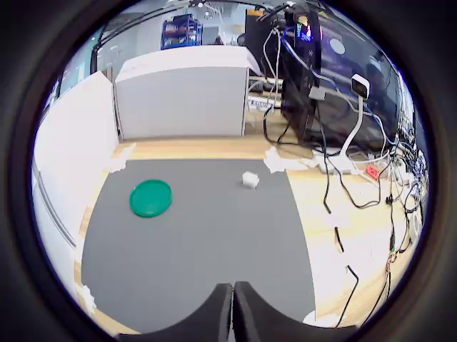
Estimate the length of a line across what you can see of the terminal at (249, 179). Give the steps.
True size ≈ 3.2 cm
Opposite edges: (242, 177), (259, 182)
Apparent size = √((259 - 242)² + (182 - 177)²) = 18 px
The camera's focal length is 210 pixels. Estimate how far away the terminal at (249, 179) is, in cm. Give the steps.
Depth = focal length · true size / apparent size = 210 · 3.2 / 18 = 37.3 cm
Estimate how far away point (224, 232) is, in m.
0.294
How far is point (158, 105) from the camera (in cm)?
43.1
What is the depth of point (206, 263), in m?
0.253
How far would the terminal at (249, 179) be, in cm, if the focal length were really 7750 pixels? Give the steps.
Depth = focal length · true size / apparent size = 7750 · 3.2 / 18 = 1377.8 cm
